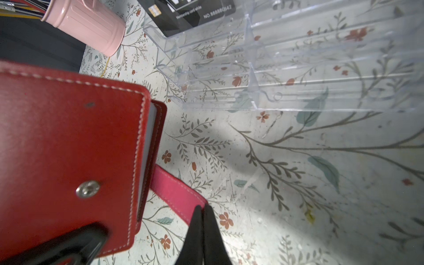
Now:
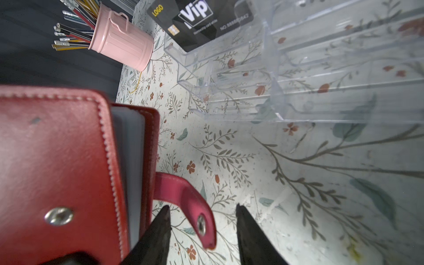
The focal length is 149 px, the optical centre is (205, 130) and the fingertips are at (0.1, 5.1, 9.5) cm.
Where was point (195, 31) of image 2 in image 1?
[178, 15]
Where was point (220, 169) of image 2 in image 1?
[197, 156]
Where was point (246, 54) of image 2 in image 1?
[225, 47]
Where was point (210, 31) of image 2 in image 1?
[193, 18]
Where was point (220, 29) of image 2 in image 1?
[203, 17]
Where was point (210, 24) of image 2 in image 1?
[194, 10]
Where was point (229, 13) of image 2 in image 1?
[213, 1]
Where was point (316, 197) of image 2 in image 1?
[282, 174]
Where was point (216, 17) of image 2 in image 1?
[201, 4]
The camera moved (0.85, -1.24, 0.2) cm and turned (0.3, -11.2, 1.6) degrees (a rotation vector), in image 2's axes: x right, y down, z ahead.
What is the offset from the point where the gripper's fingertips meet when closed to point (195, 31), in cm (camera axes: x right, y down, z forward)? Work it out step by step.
In image 1: (178, 15)
Lens distortion: small
Without the rotation = (178, 15) rotated by (-0.3, 11.2, -1.6) degrees = (204, 19)
Parallax in y = 19 - 31 = -12 px
Pixels from centre = 19 - 130 = -111 px
Depth = (focal length × move down - pixels from centre × move ahead) / parallax = (149 × (-1.24) - (-111) × 0.2) / (-12) = (-184.76 - (-22.2)) / (-12) = -162.56 / (-12) = 13.5 cm
Right of the camera ≈ -0.9 cm
Down from the camera ≈ -8.3 cm
From the fingertips = (right, down, depth) - fingertips = (-0.9, -8.3, 13.5) - (0.1, 5.1, 9.5) = (-1.0, -13.4, 4.0) cm
Between the fingers? no
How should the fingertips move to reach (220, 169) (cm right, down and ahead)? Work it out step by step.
In image 1: (197, 156)
Lens distortion: small, but non-square pixels can throw off triangulation
Depth ≈ 17.3 cm
Right of the camera ≈ 1.7 cm
Down from the camera ≈ 4.2 cm
From the fingertips = (right, down, depth) - fingertips = (1.7, 4.2, 17.3) - (0.1, 5.1, 9.5) = (1.6, -0.9, 7.8) cm
Between the fingers? no
